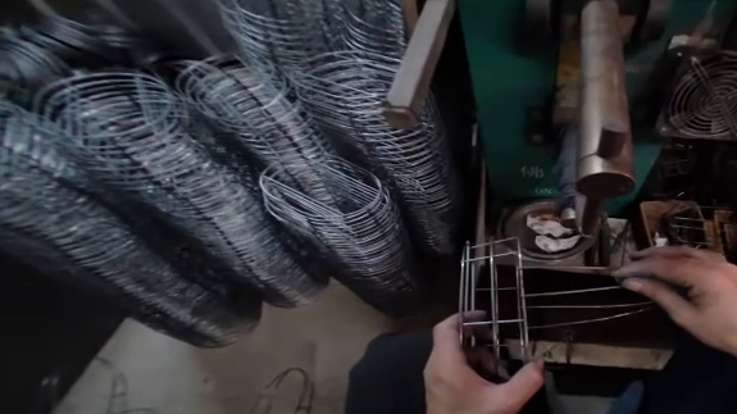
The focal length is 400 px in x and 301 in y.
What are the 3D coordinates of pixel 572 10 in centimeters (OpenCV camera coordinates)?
(20.5, -27.9, 38.6)

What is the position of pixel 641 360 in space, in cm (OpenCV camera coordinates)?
(52.1, 41.6, 66.8)

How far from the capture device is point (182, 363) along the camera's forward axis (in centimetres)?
119.7

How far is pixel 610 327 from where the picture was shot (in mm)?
878

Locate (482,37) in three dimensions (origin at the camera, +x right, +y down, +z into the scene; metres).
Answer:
(0.147, -0.303, 0.536)

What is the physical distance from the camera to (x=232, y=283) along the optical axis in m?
1.130

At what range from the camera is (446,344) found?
12.96 inches

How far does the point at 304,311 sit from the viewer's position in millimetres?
1184

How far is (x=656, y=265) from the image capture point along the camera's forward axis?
0.253 metres

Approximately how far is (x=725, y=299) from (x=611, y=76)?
0.816 ft

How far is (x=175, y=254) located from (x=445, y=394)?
0.800 meters

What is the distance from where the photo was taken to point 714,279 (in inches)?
8.56

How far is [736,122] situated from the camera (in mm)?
421

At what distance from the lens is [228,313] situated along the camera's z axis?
45.52 inches

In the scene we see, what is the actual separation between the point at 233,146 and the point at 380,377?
512 mm
